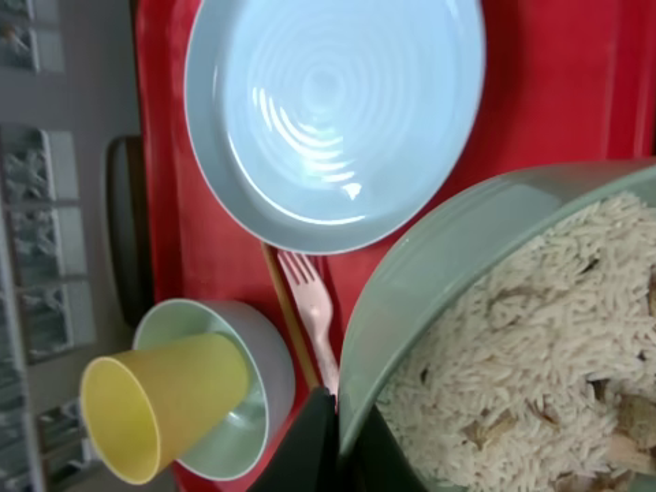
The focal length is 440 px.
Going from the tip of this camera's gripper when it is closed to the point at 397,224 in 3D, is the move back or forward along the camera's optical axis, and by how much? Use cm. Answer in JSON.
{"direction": "forward", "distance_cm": 13.2}

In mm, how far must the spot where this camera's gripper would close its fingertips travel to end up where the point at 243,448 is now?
234

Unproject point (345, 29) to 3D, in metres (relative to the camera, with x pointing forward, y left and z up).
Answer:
(0.237, -0.009, 0.116)

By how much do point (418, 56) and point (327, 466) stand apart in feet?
0.658

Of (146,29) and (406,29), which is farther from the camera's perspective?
(146,29)

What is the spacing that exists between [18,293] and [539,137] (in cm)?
31.4

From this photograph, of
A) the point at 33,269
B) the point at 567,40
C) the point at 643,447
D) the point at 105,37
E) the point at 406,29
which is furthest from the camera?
the point at 105,37

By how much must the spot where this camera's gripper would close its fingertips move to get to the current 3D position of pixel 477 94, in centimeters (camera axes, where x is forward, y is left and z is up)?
(10.0, -6.4, 10.2)

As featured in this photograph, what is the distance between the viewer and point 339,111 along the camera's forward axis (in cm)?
24.6

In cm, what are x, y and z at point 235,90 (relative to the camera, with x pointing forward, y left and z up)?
(28.0, 5.8, 9.8)

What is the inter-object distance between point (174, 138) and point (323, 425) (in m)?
0.293

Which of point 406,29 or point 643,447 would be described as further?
point 406,29

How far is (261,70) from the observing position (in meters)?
0.268

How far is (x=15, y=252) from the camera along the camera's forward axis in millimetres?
281

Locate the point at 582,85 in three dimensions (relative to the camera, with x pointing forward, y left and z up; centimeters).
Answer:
(19.0, -11.2, 7.0)

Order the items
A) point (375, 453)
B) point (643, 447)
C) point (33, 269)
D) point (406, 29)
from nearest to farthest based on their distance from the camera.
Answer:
point (375, 453)
point (643, 447)
point (406, 29)
point (33, 269)

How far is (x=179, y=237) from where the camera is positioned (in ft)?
1.094

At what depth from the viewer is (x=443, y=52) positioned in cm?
20.6

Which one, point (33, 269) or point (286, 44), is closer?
point (286, 44)

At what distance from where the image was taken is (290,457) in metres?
0.064

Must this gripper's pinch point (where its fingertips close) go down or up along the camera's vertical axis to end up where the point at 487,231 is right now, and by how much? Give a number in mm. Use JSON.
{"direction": "up", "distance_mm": 37}

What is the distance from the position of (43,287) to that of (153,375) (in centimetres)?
11.1

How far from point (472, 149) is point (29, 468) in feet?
1.245

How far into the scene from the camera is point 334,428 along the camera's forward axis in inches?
3.08

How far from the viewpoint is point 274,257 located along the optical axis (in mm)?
289

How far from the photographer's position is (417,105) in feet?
0.728

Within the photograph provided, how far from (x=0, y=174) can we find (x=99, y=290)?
0.322ft
